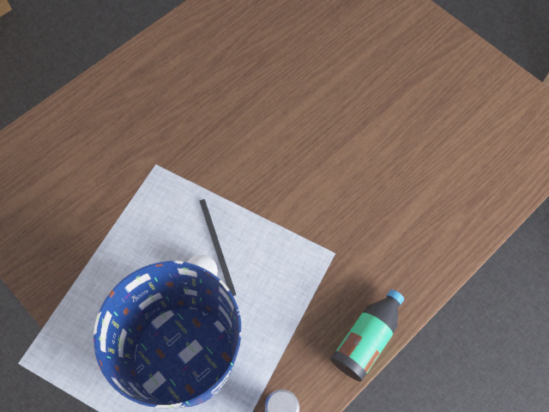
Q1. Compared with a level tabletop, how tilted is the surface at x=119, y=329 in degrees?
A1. 83

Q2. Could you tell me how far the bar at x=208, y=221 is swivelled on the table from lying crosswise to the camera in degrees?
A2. 71

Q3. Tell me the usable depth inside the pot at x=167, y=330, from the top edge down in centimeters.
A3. 19.0

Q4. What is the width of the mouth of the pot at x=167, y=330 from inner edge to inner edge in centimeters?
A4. 21.6

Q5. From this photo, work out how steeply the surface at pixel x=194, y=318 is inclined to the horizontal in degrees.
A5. 0

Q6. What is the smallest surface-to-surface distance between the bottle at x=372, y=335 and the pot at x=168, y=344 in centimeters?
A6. 16.5

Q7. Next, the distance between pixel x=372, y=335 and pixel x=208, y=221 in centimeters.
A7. 38.5

